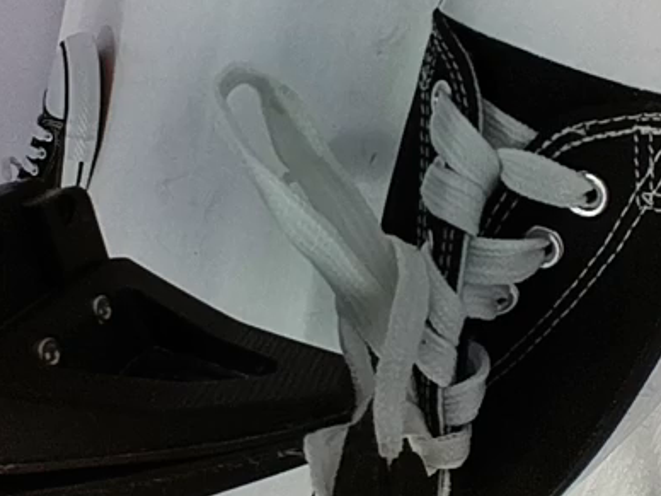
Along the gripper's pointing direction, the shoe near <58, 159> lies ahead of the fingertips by 30.1 centimeters.
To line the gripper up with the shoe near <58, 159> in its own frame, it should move 25.6 centimeters to the left and 7.8 centimeters down.
